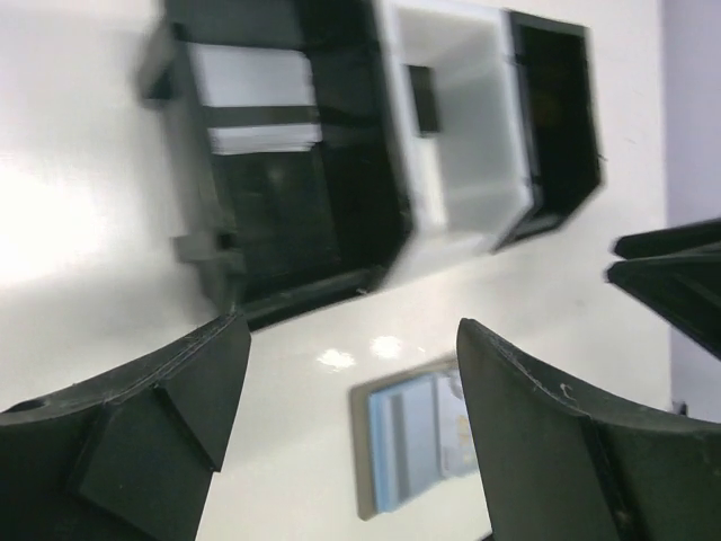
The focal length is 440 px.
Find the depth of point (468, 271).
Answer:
41.1 centimetres
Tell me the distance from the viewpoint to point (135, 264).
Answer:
24.4 centimetres
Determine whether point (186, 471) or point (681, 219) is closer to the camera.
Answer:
Point (186, 471)
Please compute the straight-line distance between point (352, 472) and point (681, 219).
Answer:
66.9 centimetres
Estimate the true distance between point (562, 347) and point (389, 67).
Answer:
39.6 centimetres
